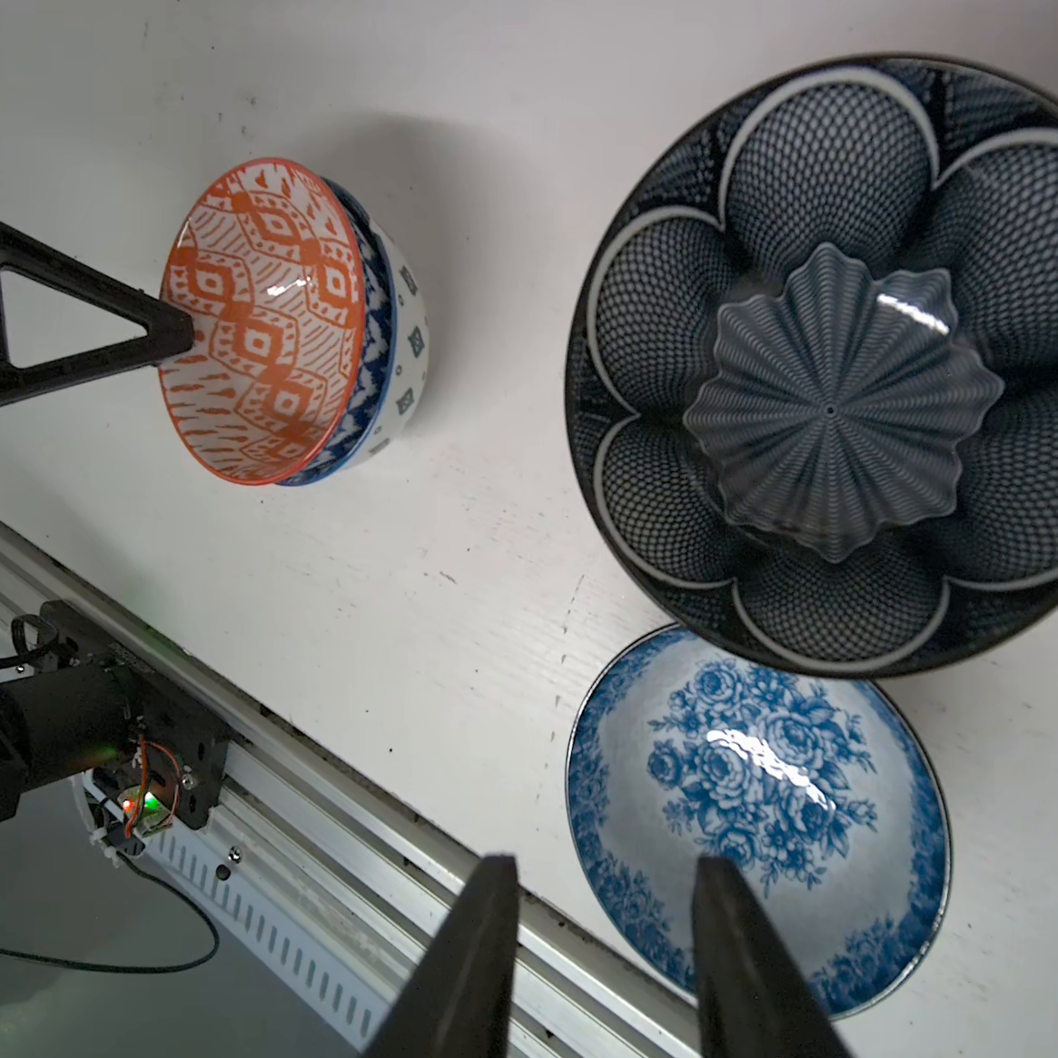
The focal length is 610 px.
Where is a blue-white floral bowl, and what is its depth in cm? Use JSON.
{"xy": [753, 812], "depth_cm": 23.0}
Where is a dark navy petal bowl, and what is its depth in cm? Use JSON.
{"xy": [875, 359], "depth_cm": 15.8}
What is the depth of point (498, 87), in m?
0.262
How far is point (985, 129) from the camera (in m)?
0.117
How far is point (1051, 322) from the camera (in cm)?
12.7
